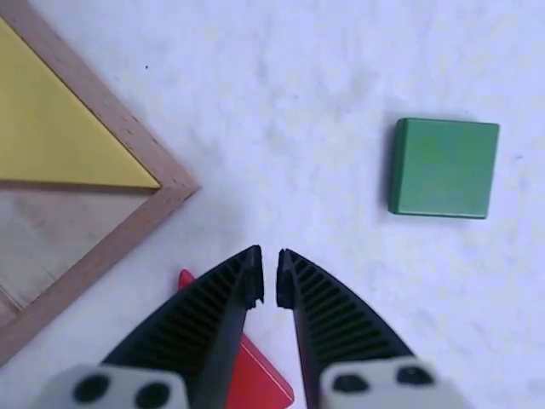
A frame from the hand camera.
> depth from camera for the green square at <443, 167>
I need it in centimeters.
About 13.8 cm from the camera.
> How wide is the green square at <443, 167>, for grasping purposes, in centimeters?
Close to 3.6 cm.
